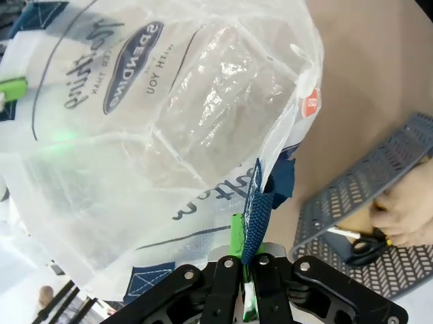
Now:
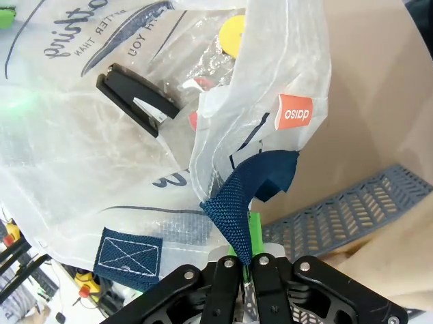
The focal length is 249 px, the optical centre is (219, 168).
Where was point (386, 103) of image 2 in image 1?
[391, 60]
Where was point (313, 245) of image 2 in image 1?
[358, 198]
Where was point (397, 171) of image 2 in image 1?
[416, 118]
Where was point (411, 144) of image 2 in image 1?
[424, 91]
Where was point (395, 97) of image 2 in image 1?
[397, 52]
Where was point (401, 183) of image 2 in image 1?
[422, 128]
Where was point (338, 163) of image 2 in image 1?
[364, 123]
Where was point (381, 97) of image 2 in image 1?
[385, 56]
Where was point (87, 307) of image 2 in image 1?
hidden
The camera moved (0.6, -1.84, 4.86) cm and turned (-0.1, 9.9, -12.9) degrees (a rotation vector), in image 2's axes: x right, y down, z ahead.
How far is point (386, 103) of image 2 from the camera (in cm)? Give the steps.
In image 1: (391, 60)
Lens distortion: too large to triangulate
Depth ≈ 29.1 cm
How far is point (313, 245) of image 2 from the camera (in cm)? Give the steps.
In image 1: (358, 198)
Lens distortion: too large to triangulate
Depth ≈ 27.9 cm
